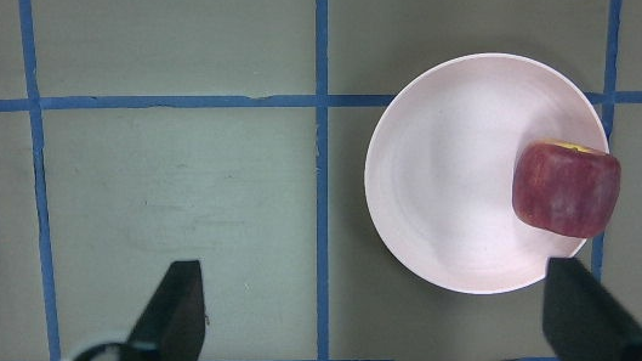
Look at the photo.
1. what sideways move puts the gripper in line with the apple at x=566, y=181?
Right: 5.9 inches
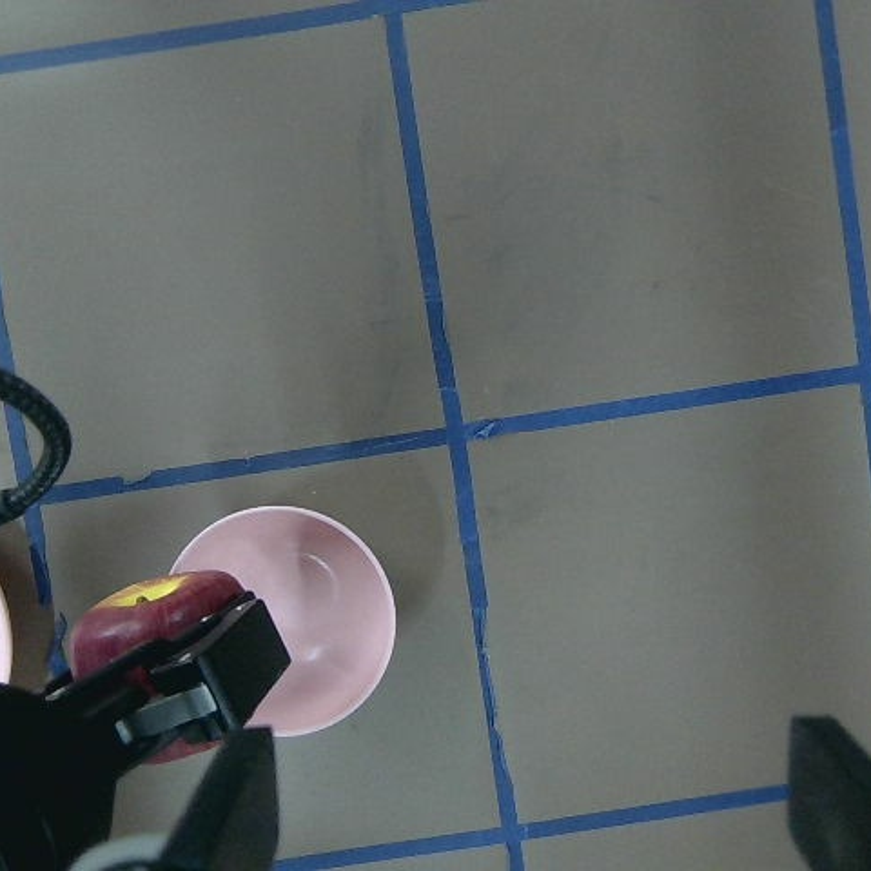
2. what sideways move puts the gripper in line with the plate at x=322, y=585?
Left: 3.8 inches
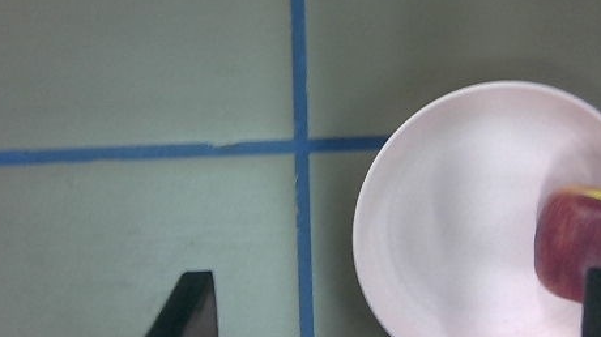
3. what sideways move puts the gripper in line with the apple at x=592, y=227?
Right: 4.8 inches
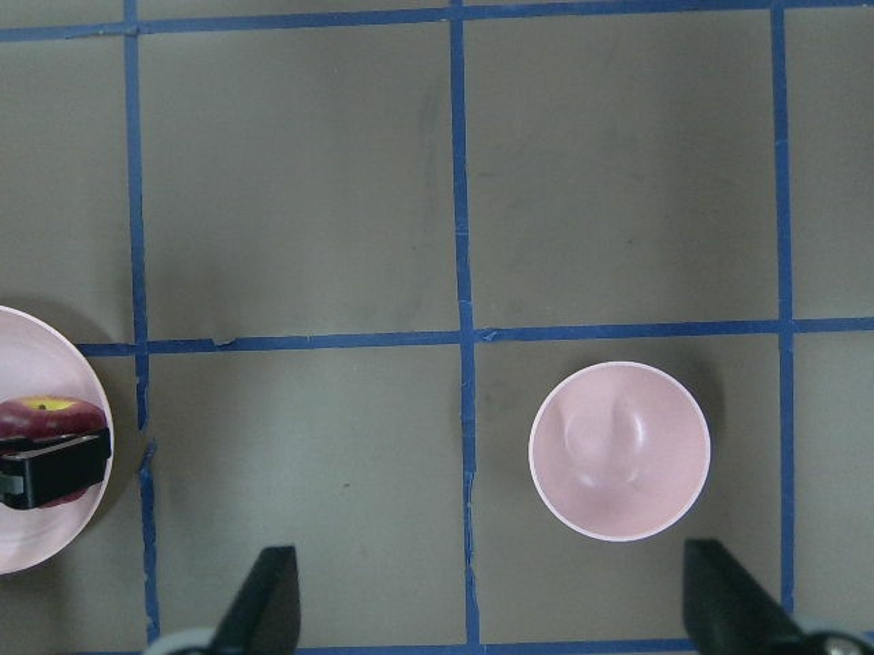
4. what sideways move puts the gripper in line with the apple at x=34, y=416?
Left: 10.8 inches
